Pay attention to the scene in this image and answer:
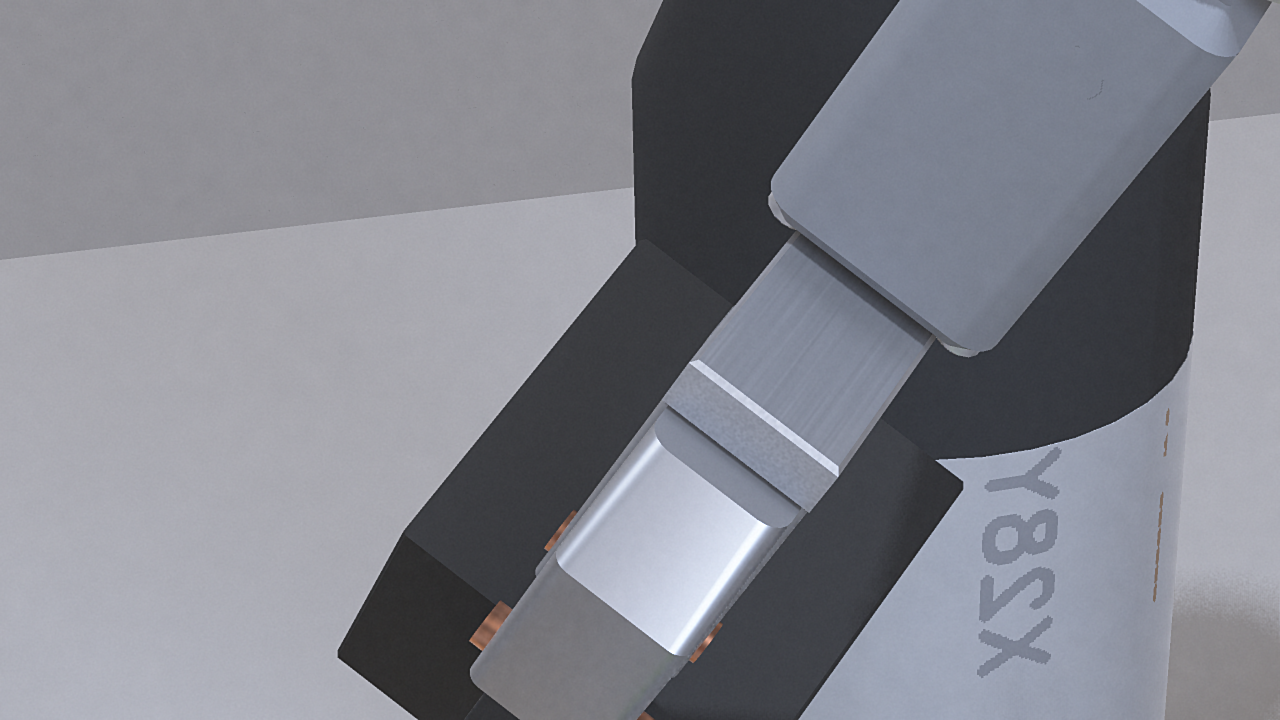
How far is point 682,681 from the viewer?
319 millimetres

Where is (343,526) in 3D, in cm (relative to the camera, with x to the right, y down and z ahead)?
(-6.2, 3.5, 68.2)

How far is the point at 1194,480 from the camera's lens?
691 millimetres

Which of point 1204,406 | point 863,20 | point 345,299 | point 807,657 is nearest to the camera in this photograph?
point 807,657

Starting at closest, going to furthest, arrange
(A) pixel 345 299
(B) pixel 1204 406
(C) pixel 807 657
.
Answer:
(C) pixel 807 657, (B) pixel 1204 406, (A) pixel 345 299

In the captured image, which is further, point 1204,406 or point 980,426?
point 1204,406

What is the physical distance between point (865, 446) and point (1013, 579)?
0.102m

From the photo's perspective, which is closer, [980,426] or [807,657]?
[807,657]

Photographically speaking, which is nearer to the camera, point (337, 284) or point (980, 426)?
point (980, 426)

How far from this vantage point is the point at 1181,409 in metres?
0.442

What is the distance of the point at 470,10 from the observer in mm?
3107

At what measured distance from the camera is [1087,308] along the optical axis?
16.27 inches

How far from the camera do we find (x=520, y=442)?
0.324 meters

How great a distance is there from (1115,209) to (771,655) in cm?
10.9

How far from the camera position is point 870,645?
0.434m

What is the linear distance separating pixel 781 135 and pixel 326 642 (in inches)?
10.53

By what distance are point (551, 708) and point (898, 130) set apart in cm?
5.8

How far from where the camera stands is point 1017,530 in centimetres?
42.6

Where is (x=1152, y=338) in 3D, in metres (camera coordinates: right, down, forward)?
(0.066, -0.003, 0.425)

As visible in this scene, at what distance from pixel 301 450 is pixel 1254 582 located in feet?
0.670

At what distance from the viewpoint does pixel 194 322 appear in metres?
0.758

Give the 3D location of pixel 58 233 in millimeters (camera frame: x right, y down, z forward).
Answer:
(-484, -105, 2734)
